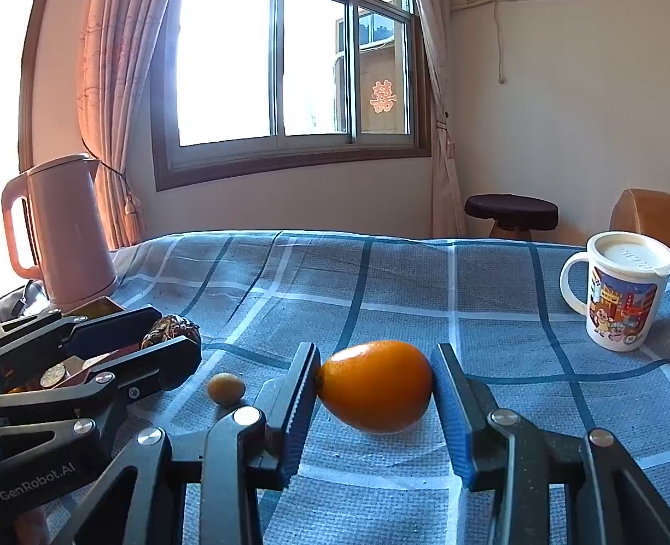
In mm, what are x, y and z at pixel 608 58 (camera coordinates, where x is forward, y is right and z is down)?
(1282, 1720, -1397)

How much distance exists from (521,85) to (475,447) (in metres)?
2.556

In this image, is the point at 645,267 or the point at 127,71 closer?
the point at 645,267

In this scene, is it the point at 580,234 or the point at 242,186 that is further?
the point at 580,234

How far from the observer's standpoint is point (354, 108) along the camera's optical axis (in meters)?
1.756

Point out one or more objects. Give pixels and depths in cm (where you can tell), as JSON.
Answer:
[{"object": "pink kettle", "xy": [65, 230]}, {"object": "window", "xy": [291, 52]}, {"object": "white mug", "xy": [620, 295], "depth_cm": 21.6}, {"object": "dark stool", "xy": [510, 212], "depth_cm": 171.8}, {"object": "blue plaid cloth", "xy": [423, 282], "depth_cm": 37.2}]

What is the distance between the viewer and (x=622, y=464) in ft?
0.148

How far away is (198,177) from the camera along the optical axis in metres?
1.222

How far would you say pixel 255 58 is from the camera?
1.323 meters

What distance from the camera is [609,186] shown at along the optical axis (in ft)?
5.240

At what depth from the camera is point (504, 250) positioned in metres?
0.363

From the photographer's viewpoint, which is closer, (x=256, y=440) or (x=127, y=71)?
(x=256, y=440)

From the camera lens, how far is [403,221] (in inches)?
86.72

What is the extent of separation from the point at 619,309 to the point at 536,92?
2.298 metres

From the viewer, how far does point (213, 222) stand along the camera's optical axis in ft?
4.321

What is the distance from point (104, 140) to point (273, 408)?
46.06 inches

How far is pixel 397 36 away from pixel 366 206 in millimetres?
1295

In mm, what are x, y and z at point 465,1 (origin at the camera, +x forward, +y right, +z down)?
(1827, 940, -2114)
